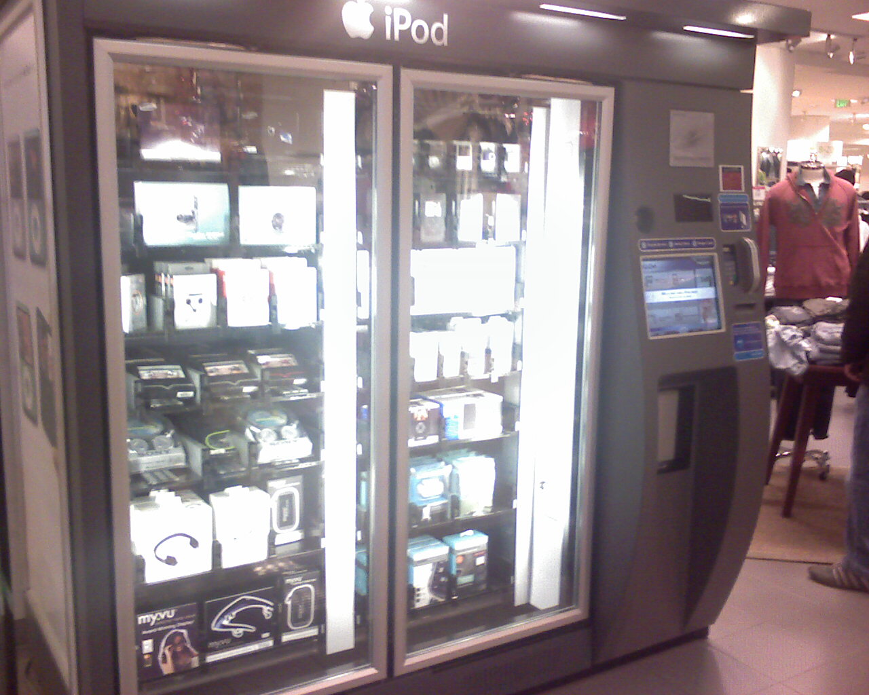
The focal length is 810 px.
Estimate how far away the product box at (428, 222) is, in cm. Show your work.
Opposite edges: (430, 194), (432, 245)
Real span ~ 17.4 cm
Span in the image = sqrt((432 - 430)**2 + (245 - 194)**2) = 51 px
Depth = focal length * real span / span in the image = 810 * 17.4 / 51 = 276.4 cm
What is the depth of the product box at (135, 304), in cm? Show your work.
Opposite edges: (132, 274), (135, 332)
Real span ~ 16.5 cm
Span in the image = sqrt((135 - 132)**2 + (332 - 274)**2) = 58 px
Depth = focal length * real span / span in the image = 810 * 16.5 / 58 = 230.4 cm
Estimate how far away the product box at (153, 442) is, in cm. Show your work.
Opposite edges: (127, 451), (185, 451)
Real span ~ 17.2 cm
Span in the image = 185 - 127 = 58 px
Depth = focal length * real span / span in the image = 810 * 17.2 / 58 = 240.2 cm
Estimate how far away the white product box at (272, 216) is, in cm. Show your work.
Opposite edges: (238, 215), (316, 215)
Real span ~ 23.9 cm
Span in the image = 316 - 238 = 78 px
Depth = focal length * real span / span in the image = 810 * 23.9 / 78 = 248.2 cm
